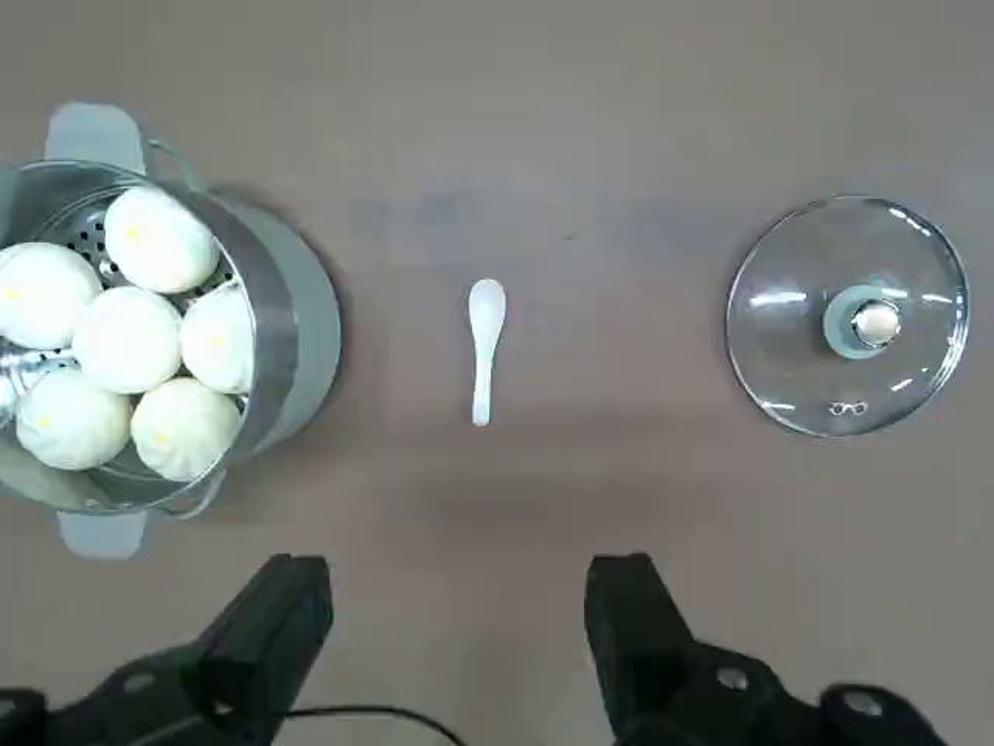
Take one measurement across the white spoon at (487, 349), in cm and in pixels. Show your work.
True span ≈ 14.3 cm
Endpoints: (487, 278), (487, 421)
Span in pixels = 421 - 278 = 143 px
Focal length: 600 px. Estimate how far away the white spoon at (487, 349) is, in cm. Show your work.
Depth = focal length · true span / span in pixels = 600 · 14.3 / 143 = 60.0 cm
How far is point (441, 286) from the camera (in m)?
0.596
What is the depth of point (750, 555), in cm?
62.7
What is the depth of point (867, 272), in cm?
57.9
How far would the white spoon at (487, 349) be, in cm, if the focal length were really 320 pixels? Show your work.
Depth = focal length · true span / span in pixels = 320 · 14.3 / 143 = 32.0 cm
